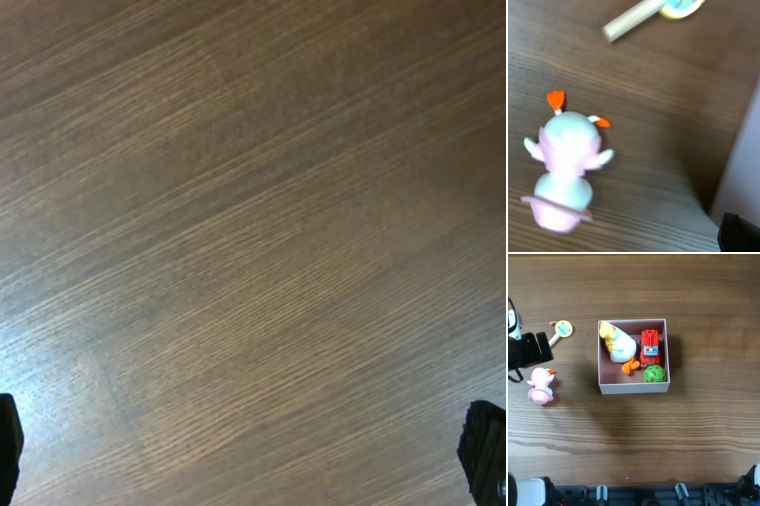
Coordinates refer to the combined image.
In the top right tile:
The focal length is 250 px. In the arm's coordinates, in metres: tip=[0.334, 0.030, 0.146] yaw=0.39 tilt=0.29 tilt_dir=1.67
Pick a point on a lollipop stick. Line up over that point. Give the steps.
Lollipop stick: pixel (634, 15)
Spot straight below the gripper: (587, 151)
Gap right in the picture ≈ 0.042 m
Gap up in the picture ≈ 0.116 m
Picture right, in the arm's axes = (cos(yaw), sin(yaw)) = (cos(0.39), sin(0.39)) = (0.925, 0.380)
Picture up, in the arm's axes = (-sin(yaw), cos(yaw)) = (-0.380, 0.925)
Move = gap right × picture right + gap up × picture up = 0.042 × (0.925, 0.380) + 0.116 × (-0.380, 0.925) = (-0.005, 0.123) m
New position = tip + move = (0.334, 0.030) + (-0.005, 0.123) = (0.329, 0.153) m
Length of the move = √((-0.005)² + 0.123²) = 0.123 m
Lined up before the move (within 0.02 m)? 0.123 ≥ 0.02, so no
